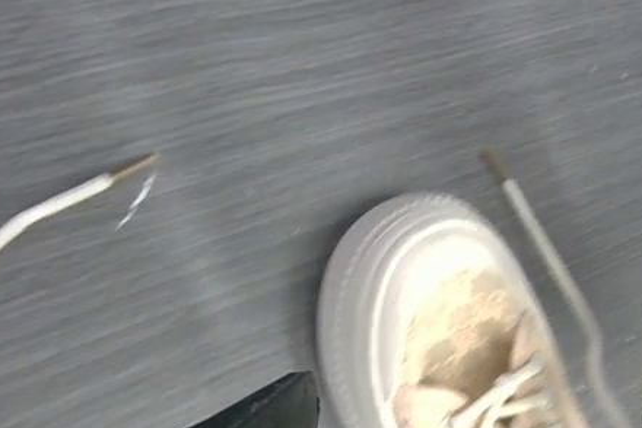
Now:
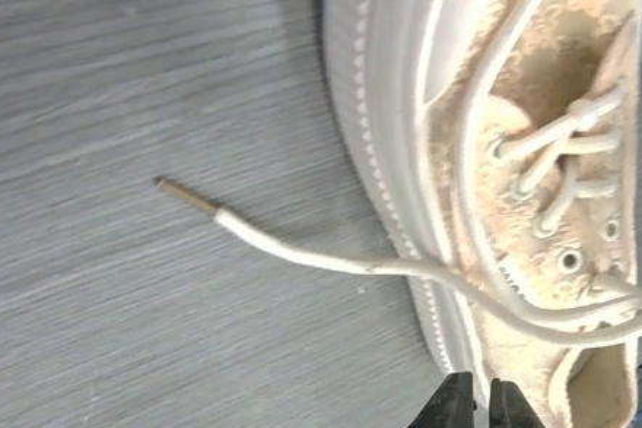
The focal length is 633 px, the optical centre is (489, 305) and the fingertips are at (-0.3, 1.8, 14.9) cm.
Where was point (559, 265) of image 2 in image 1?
out of view
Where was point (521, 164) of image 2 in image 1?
out of view
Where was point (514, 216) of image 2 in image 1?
out of view
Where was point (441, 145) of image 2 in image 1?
out of view
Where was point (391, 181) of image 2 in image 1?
out of view
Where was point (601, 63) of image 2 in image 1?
[512, 348]
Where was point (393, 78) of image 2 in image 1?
[361, 388]
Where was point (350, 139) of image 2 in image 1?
out of view
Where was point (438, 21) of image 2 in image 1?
[378, 348]
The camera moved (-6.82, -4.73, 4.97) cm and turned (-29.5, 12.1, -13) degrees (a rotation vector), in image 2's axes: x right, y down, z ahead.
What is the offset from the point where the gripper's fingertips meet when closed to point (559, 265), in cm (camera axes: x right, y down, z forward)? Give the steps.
Match in image 1: out of view, so can't triangulate
Depth ≈ 21.6 cm
Right of the camera = (x - centre x) × depth / focal length = (559 - 489) × 21.6 / 633 = 2.4 cm
Down from the camera = (y - centre y) × depth / focal length = (265 - 305) × 21.6 / 633 = -1.4 cm
Offset = (right, down, depth) - fingertips = (2.4, -1.4, 21.6) - (-0.3, 1.8, 14.9) = (2.7, -3.2, 6.7) cm
Would closing now pinch that exact spot? no
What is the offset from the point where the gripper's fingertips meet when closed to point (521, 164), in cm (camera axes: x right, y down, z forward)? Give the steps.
Match in image 1: out of view, so can't triangulate
Depth ≈ 19.7 cm
Right of the camera = (x - centre x) × depth / focal length = (521 - 489) × 19.7 / 633 = 1.0 cm
Down from the camera = (y - centre y) × depth / focal length = (164 - 305) × 19.7 / 633 = -4.4 cm
Offset = (right, down, depth) - fingertips = (1.0, -4.4, 19.7) - (-0.3, 1.8, 14.9) = (1.3, -6.2, 4.8) cm
Would closing now pinch that exact spot? no
